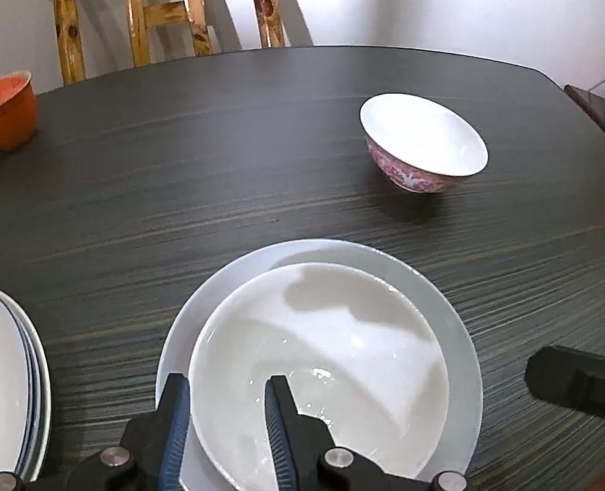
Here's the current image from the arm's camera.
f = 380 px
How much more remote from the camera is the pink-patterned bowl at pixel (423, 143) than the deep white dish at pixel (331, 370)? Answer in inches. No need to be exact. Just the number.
6
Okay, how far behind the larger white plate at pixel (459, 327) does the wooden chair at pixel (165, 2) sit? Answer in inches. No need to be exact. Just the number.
13
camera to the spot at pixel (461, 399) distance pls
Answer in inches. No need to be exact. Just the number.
6
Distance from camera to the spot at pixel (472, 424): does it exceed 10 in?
Nope.
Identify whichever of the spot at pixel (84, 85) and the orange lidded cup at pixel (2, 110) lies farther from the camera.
spot at pixel (84, 85)
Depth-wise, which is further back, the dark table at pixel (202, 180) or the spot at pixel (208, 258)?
dark table at pixel (202, 180)
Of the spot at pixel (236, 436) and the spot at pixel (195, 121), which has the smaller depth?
spot at pixel (236, 436)
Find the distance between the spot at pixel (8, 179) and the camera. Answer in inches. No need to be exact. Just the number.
11
